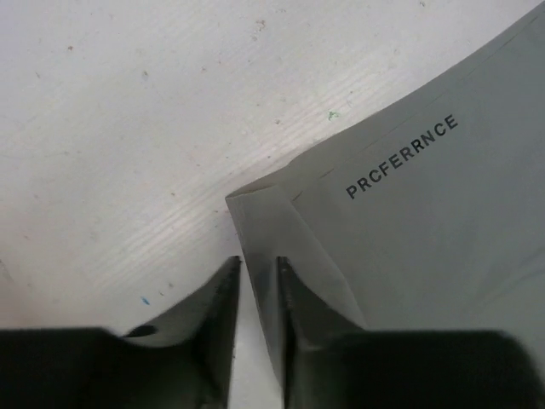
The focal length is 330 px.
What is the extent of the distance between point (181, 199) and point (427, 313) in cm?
16.5

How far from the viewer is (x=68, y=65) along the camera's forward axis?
0.629 ft

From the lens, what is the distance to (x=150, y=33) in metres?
0.192

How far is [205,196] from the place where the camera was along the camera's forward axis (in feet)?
0.649

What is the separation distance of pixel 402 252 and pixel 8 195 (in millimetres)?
237

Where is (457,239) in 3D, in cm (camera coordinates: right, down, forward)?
(10.9, 1.9, 20.1)

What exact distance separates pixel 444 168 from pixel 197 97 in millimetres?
154

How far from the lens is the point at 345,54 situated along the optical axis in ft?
0.640

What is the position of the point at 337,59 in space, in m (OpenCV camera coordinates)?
(0.035, -0.087, 0.195)

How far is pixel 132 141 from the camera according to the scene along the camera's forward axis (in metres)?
0.195

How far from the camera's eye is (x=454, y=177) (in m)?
0.199

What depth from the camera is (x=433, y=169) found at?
0.198 metres

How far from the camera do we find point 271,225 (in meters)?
0.198

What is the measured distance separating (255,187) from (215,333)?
0.425 feet

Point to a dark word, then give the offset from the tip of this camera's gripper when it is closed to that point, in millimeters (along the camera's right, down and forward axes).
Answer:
(402, 156), offset (82, -55, 49)
